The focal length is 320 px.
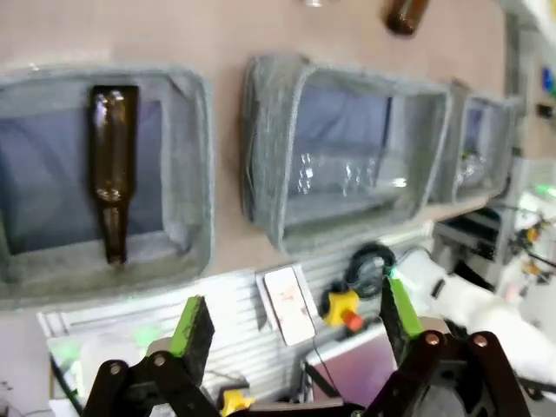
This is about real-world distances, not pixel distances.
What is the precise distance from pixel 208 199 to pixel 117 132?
0.372 ft

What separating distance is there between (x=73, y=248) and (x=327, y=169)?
0.36 meters

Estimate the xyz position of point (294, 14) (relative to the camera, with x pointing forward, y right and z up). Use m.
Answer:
(0.357, 0.020, 0.262)

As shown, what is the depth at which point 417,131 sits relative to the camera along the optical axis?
0.47 metres

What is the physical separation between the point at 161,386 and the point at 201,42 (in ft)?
1.14

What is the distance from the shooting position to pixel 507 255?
5.159 feet

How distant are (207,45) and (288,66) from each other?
0.10m

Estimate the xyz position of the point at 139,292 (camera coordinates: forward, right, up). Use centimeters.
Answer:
(30.1, -14.6, -8.3)

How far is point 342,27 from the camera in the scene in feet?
1.31

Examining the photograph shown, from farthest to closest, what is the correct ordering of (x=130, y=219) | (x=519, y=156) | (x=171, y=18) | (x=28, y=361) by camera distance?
(x=519, y=156) → (x=28, y=361) → (x=130, y=219) → (x=171, y=18)

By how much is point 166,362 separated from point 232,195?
1.066 feet

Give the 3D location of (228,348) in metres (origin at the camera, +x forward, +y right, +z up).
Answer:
(0.671, -0.114, -0.310)

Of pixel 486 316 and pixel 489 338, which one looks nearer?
pixel 489 338

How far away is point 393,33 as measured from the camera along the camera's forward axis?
0.45 meters

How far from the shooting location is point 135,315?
1.745 ft

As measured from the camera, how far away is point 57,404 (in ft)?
3.91

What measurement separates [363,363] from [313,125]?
0.74 meters

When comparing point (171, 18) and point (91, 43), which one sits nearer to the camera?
point (91, 43)

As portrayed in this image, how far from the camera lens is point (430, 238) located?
3.078 feet

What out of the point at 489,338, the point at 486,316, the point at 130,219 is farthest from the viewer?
the point at 486,316

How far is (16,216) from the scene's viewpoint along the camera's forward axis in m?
0.27

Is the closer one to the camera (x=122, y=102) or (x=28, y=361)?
(x=122, y=102)

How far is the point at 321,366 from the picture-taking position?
75.1 centimetres
